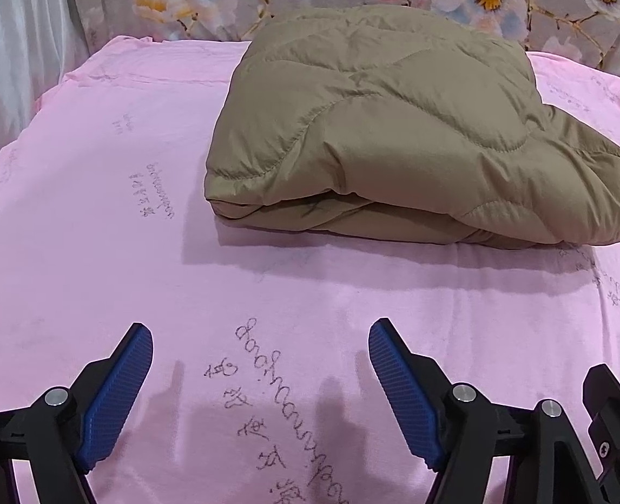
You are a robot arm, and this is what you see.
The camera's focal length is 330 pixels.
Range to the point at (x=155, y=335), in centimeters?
15.9 cm

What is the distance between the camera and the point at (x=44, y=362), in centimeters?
14.0 cm

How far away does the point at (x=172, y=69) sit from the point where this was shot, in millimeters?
499 mm

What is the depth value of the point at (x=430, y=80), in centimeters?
15.9 cm

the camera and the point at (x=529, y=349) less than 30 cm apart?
yes

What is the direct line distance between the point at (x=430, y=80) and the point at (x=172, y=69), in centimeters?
51.5 cm

